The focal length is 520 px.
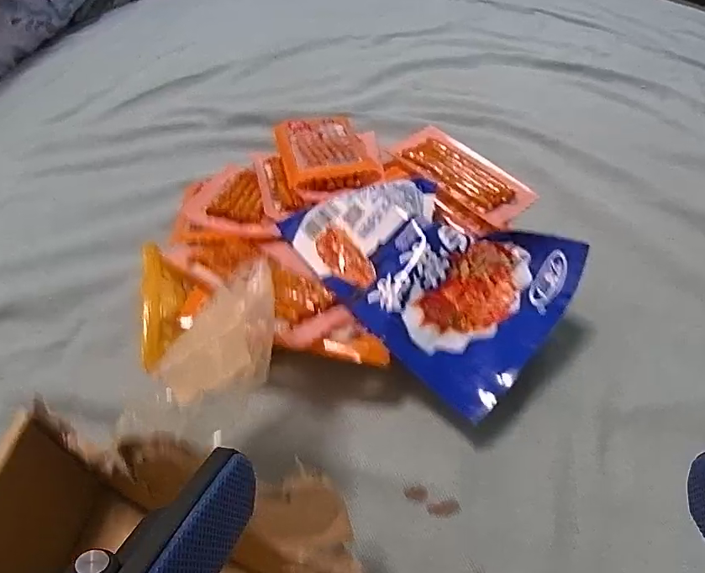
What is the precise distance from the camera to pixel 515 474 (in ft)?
0.787

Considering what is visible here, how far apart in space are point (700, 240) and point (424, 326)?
0.791ft

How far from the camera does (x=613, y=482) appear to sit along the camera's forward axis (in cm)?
22.8

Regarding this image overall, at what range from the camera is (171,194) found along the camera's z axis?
41.4 cm

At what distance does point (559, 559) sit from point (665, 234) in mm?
259

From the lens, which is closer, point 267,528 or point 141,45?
point 267,528

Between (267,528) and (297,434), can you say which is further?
(297,434)

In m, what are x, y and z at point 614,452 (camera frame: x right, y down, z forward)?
(0.134, 0.088, 0.239)

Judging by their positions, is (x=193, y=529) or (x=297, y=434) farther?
(x=297, y=434)

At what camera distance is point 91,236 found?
39.0 cm

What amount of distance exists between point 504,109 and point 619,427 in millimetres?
329

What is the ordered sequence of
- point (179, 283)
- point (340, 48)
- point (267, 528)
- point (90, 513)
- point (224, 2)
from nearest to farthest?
point (267, 528) → point (90, 513) → point (179, 283) → point (340, 48) → point (224, 2)

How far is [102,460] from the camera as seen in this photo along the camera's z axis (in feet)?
0.621

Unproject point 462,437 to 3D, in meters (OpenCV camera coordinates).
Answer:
(0.055, 0.078, 0.257)

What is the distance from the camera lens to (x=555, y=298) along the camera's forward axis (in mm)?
263

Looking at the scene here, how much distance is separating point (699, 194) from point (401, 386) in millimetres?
310

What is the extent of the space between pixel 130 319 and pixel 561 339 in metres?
0.277

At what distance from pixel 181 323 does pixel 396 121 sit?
0.898 feet

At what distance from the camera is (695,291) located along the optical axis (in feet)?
0.995

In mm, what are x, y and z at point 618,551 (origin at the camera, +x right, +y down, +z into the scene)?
(121, 129, 204)

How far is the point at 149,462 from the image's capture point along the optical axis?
0.176 m

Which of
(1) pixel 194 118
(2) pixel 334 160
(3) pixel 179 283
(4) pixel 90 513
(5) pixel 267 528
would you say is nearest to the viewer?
(5) pixel 267 528

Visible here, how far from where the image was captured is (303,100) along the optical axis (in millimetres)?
495
